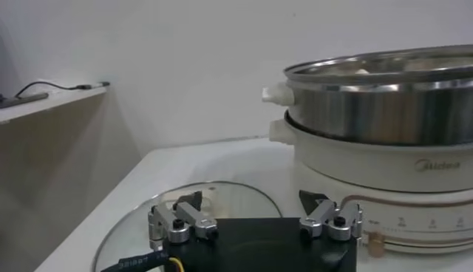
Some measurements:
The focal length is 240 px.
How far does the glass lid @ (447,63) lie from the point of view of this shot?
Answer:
15.1 inches
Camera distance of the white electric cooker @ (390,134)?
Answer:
9.6 inches
